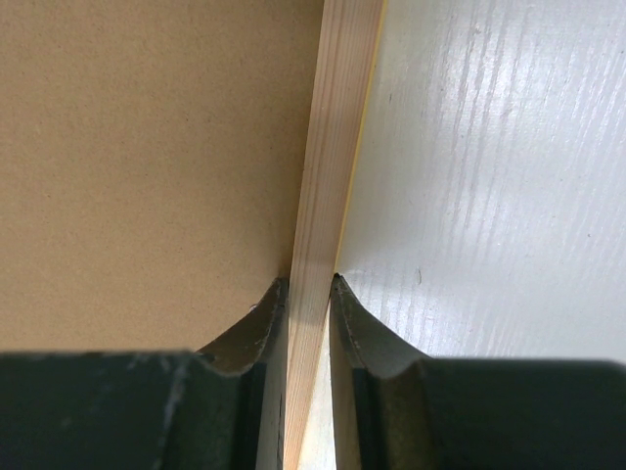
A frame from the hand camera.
need distance point 603,420 to point 443,70
[millimetres]
Answer: About 107 millimetres
Depth estimate for point 252,199, please. [millimetres]
Answer: About 138 millimetres
Could you estimate how far point 443,70 is from the camera? [millimetres]
Answer: About 113 millimetres
What is the depth value of point 55,80? [millimetres]
Answer: About 132 millimetres
At what distance from the camera does point 603,420 appear? [millimetres]
Answer: About 30 millimetres
Checking: how far is point 223,131 from my camera right now? [millimetres]
Answer: About 131 millimetres
